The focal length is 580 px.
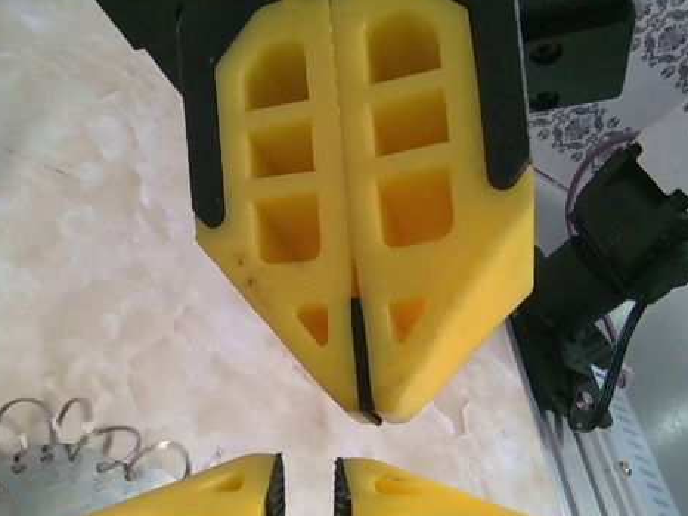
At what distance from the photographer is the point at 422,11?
8.3 centimetres

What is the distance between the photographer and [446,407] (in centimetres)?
33.8

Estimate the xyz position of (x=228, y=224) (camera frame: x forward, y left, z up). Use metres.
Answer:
(0.088, 0.018, 0.005)

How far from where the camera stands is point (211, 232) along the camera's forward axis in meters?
0.089

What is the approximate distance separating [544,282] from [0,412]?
0.381 metres

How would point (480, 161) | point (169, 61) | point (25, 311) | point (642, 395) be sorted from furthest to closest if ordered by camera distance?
point (642, 395) → point (25, 311) → point (169, 61) → point (480, 161)

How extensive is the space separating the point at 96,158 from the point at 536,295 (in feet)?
1.089

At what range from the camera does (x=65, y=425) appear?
20.4 centimetres

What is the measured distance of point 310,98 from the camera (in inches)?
3.40

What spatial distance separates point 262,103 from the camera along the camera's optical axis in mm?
93

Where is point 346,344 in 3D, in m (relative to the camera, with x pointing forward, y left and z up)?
(0.082, 0.000, -0.012)

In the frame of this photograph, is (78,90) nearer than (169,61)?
No

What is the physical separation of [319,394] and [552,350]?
0.743 ft

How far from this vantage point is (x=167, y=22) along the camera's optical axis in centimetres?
11.8

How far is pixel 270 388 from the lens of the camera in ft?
0.891

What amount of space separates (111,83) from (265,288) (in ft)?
1.065

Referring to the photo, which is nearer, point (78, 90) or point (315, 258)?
point (315, 258)

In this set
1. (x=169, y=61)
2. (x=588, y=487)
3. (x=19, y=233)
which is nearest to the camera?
(x=169, y=61)

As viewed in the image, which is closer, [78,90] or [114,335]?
[114,335]

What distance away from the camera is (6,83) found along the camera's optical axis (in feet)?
0.996

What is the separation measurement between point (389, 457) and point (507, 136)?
0.776 feet

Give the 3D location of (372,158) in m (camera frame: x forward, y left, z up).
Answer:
(0.083, -0.004, 0.014)

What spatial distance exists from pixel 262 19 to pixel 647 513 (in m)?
0.416
